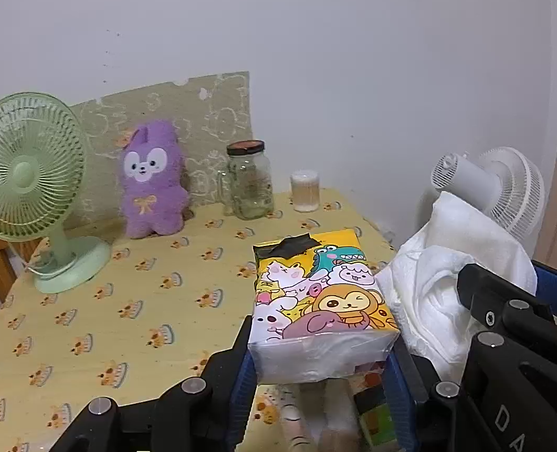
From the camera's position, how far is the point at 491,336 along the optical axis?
63 mm

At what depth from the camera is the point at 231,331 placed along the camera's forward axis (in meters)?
0.358

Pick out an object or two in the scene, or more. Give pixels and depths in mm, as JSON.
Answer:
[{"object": "cartoon-printed tissue pack", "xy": [320, 301], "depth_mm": 106}, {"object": "worktop", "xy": [105, 322], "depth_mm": 383}, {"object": "purple plush", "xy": [153, 180], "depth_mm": 566}]

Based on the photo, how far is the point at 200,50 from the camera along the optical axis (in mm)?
574

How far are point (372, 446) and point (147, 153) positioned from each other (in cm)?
58.0

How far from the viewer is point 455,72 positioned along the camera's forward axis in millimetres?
685

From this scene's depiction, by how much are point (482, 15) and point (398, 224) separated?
669 millimetres

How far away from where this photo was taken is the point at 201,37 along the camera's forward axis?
56.2cm

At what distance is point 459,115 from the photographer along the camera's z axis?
0.740m

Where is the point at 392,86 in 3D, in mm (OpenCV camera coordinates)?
(260, -333, 680)

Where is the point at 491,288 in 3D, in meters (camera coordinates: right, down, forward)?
(0.073, 0.021, 0.093)

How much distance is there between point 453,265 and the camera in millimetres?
117

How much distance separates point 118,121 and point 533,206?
89.5cm

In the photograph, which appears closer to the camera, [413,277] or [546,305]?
[546,305]

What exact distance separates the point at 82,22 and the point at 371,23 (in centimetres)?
63.0

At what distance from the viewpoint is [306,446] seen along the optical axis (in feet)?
0.453

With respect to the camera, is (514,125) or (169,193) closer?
(169,193)

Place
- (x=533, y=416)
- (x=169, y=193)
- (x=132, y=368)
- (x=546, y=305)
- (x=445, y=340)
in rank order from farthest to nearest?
(x=169, y=193) > (x=132, y=368) > (x=445, y=340) > (x=546, y=305) > (x=533, y=416)
